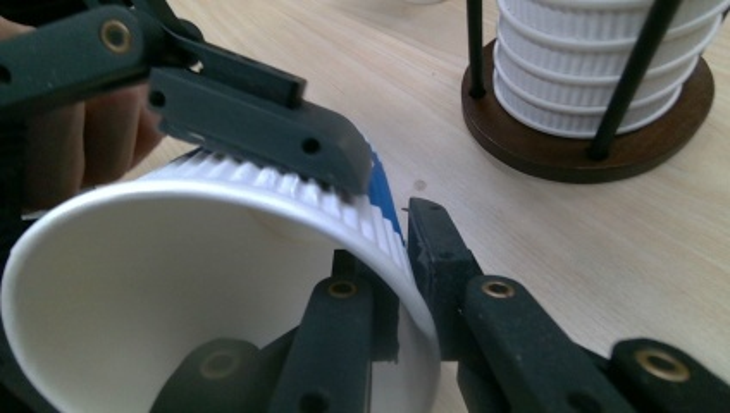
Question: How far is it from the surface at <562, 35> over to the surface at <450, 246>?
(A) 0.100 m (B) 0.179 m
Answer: (A) 0.100 m

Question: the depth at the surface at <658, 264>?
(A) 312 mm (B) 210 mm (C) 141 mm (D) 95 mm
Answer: (C) 141 mm

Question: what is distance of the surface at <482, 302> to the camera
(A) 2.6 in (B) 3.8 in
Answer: (A) 2.6 in

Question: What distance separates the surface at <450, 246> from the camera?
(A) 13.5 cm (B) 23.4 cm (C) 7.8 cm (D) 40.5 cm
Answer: (C) 7.8 cm

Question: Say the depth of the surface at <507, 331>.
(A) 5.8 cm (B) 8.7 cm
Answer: (A) 5.8 cm

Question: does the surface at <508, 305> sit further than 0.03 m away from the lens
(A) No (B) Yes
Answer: (B) Yes

